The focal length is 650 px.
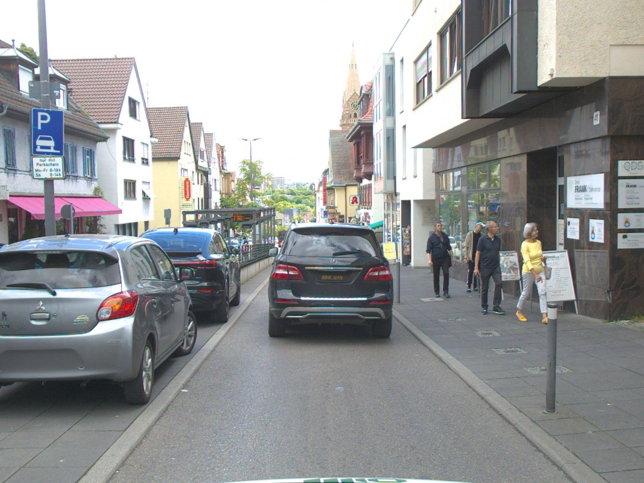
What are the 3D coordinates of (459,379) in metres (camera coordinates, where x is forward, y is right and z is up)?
(7.10, 1.50, -1.44)

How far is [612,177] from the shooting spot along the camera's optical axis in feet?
33.5

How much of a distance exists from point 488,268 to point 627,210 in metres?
2.76

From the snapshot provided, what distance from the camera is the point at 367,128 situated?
44.6 m

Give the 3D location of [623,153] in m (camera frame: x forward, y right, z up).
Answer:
(10.16, 4.71, 1.32)

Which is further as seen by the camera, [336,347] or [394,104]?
[394,104]

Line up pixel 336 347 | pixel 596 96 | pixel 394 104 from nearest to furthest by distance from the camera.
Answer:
1. pixel 336 347
2. pixel 596 96
3. pixel 394 104

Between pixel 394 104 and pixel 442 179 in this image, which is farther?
pixel 394 104

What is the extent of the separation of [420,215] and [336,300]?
20.1 metres

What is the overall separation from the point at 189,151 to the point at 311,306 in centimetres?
5992

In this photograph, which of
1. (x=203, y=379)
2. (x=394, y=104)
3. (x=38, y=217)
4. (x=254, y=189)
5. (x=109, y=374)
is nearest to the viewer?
(x=109, y=374)

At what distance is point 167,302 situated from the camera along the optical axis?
22.2ft

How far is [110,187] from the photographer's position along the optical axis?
40728 mm

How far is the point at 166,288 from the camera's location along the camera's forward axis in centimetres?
595

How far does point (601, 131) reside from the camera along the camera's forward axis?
34.3ft

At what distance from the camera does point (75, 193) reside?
112ft

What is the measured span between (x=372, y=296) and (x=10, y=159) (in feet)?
73.6

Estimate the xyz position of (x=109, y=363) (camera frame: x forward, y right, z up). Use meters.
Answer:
(5.41, -1.77, -0.97)

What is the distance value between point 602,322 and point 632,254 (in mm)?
1132

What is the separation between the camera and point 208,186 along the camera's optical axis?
77.0 m

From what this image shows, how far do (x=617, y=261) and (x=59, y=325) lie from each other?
27.6ft

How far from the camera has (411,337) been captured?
10.1 metres

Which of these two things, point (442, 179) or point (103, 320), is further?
point (442, 179)
